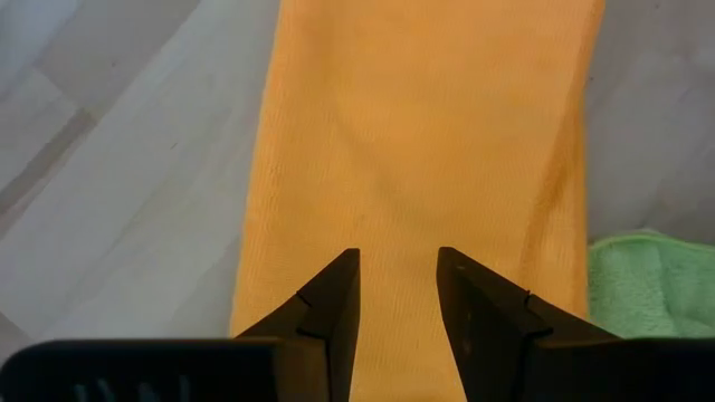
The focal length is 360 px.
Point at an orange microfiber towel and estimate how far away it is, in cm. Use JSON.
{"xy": [418, 158], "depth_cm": 17.7}
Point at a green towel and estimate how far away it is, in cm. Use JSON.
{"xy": [651, 271], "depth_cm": 17.0}
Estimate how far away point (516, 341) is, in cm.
6.0
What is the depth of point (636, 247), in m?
0.172
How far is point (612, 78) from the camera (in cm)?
17.5
